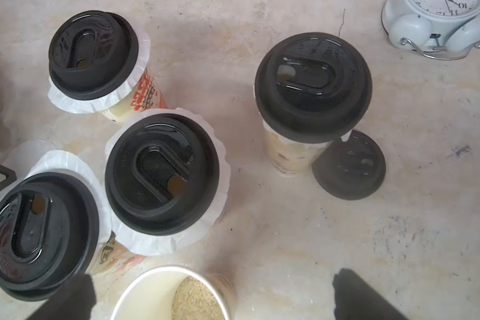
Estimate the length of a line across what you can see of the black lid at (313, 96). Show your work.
True span ≈ 8.4 cm
Edges: (313, 32), (313, 143)
Apparent span = 143 − 32 = 111 px
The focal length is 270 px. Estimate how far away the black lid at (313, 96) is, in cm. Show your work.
Depth = focal length × true span ÷ apparent span = 270 × 8.4 ÷ 111 = 20.4 cm
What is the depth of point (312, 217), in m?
0.344
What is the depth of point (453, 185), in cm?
33.1
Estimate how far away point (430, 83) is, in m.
0.379
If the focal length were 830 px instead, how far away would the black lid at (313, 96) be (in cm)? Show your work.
Depth = focal length × true span ÷ apparent span = 830 × 8.4 ÷ 111 = 62.8 cm
